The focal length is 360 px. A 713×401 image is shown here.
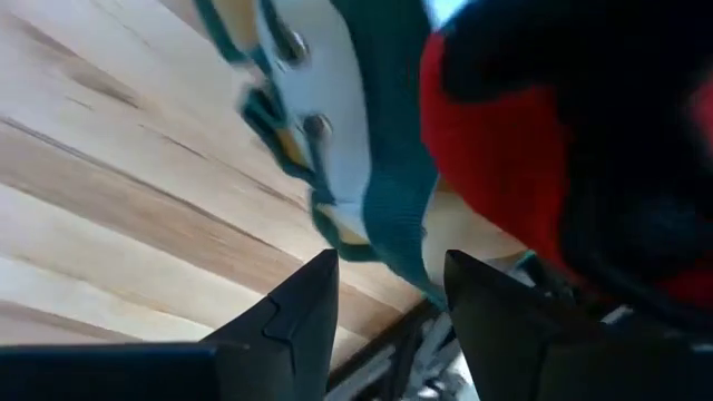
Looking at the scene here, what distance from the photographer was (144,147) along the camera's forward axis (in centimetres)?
20.3

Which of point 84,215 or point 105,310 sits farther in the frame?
point 105,310

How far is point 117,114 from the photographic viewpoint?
0.622ft

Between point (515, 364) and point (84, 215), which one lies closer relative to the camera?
point (515, 364)

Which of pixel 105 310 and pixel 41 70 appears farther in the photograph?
pixel 105 310

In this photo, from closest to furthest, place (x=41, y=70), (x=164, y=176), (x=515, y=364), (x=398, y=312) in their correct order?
(x=515, y=364) → (x=41, y=70) → (x=164, y=176) → (x=398, y=312)

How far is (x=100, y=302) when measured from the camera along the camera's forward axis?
0.256m

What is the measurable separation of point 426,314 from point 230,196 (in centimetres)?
20.7

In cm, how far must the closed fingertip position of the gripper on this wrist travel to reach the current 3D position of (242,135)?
14.4

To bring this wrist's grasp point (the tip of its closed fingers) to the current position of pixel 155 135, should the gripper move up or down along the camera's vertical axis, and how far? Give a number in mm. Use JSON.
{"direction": "up", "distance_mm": 55}

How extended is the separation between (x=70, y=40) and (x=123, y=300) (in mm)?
178

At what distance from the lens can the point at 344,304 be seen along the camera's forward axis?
32.2 cm

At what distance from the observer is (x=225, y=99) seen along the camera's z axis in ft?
0.652

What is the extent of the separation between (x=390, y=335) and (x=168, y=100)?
27.5 centimetres

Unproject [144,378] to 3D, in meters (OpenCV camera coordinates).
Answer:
(-0.021, 0.017, 0.035)

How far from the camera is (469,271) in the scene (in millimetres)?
88

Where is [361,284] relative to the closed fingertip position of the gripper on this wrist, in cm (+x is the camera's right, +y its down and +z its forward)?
(-1.3, 5.4, 20.2)

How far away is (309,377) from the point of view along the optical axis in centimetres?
6.9

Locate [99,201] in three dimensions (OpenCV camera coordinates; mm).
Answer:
(-159, 1, 214)

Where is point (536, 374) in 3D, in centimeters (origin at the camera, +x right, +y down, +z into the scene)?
(2.9, 3.0, 6.1)

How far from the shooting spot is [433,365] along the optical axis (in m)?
0.345

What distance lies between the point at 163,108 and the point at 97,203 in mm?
76

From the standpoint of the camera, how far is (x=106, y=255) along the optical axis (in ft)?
0.773

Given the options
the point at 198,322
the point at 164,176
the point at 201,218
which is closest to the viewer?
the point at 164,176

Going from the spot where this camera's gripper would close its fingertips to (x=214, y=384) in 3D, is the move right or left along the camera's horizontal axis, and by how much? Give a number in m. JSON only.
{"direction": "left", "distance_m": 0.025}

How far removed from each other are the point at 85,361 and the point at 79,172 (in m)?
0.217

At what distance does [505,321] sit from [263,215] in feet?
0.665
